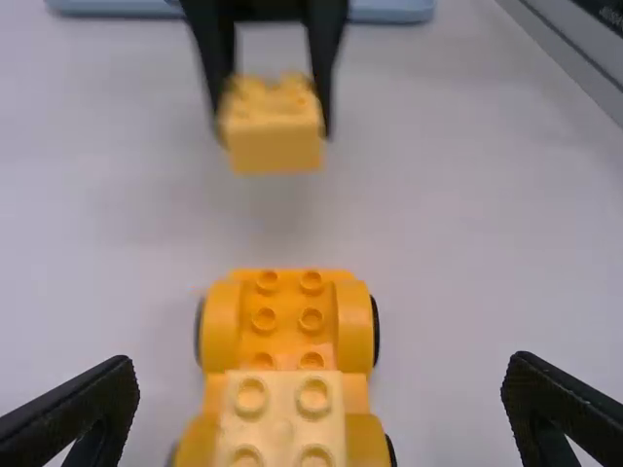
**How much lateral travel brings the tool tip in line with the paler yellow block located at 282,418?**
1.0 cm left

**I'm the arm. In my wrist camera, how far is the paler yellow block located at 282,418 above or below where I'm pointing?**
1.1 cm down

